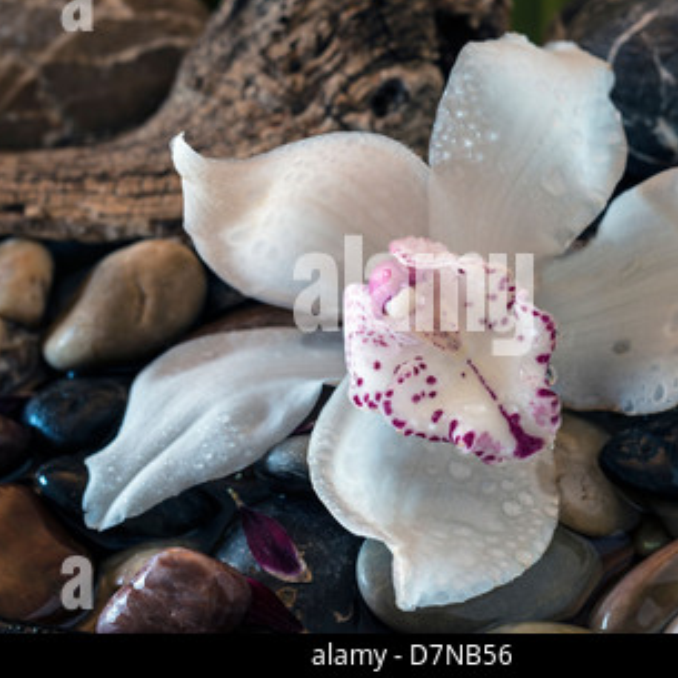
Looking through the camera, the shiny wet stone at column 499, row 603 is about 0.21 meters away.
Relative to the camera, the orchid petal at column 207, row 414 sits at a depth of 0.23 meters.
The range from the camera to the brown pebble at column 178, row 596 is 0.20 meters.
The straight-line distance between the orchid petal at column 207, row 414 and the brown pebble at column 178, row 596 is 0.03 meters.
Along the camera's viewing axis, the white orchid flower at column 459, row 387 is 0.21 meters out.
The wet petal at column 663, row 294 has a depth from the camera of 0.23 meters.
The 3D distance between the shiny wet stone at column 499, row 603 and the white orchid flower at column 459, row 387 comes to 0.03 meters.
